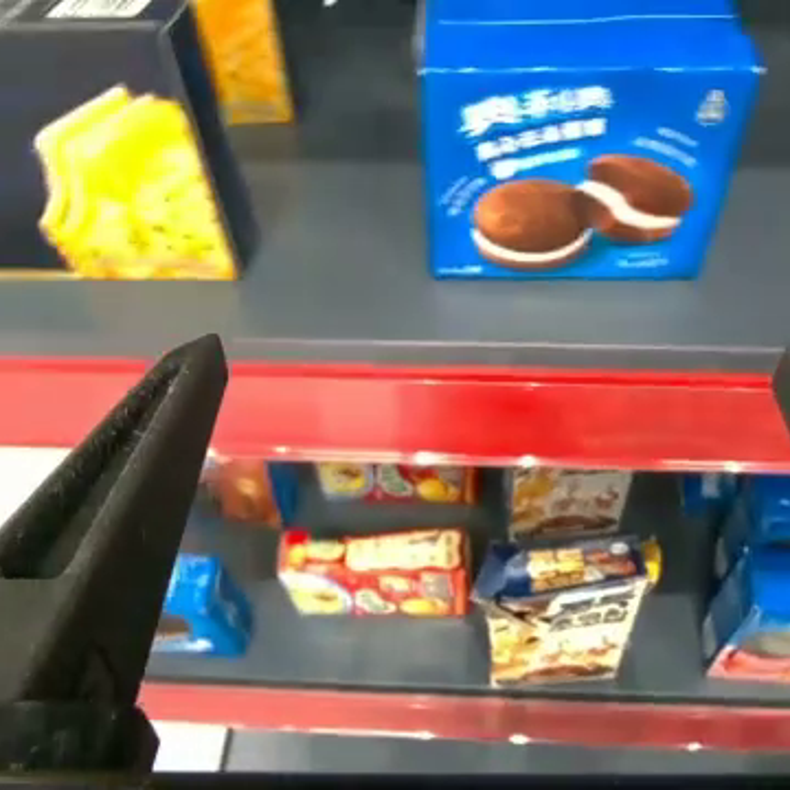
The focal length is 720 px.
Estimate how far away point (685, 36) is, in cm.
23.8
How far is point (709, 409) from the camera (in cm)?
26.9
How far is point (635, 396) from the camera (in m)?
0.268
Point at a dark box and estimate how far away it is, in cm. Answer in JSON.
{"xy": [1, 128], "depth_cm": 24.5}
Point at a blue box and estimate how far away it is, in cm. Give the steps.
Location: (587, 95)
Endpoints: (424, 139), (738, 139)
Size in the image = 738 − 424 = 314 px
True size ≈ 10.6 cm
Depth = focal length × true size / size in the image = 720 × 10.6 / 314 = 24.3 cm
